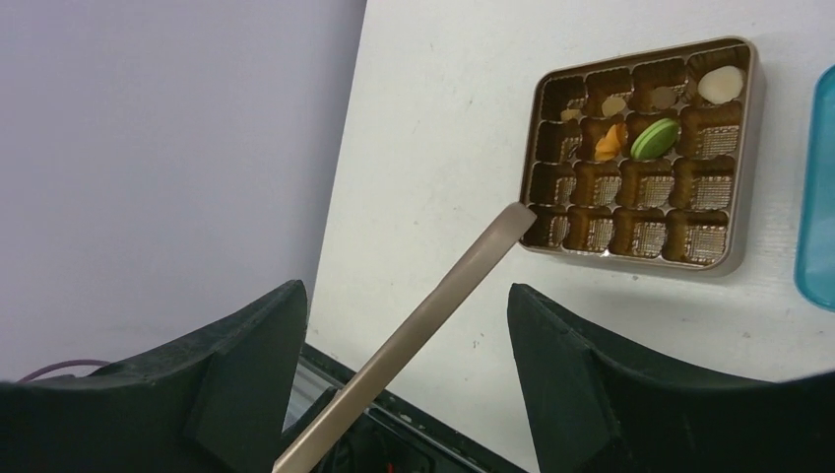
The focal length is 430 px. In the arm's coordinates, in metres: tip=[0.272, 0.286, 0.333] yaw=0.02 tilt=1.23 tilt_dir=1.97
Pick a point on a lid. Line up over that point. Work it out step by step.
Lid: at (815, 240)
Where the gripper would land: (672, 307)
Error right in the picture ≈ 0.100 m
Error up in the picture ≈ 0.047 m
Picture right, in the arm's axes = (cos(yaw), sin(yaw)) = (cos(0.02), sin(0.02)) = (1.000, 0.020)
Picture up, in the arm's axes = (-sin(yaw), cos(yaw)) = (-0.020, 1.000)
Move = error right × picture right + error up × picture up = 0.100 × (1.000, 0.020) + 0.047 × (-0.020, 1.000) = (0.099, 0.049) m
Target = tip + move = (0.272, 0.286) + (0.099, 0.049) = (0.371, 0.335) m
Distance to move = √(0.099² + 0.049²) = 0.110 m
Lined up already (within 0.02 m)? 0.110 ≥ 0.02, so no
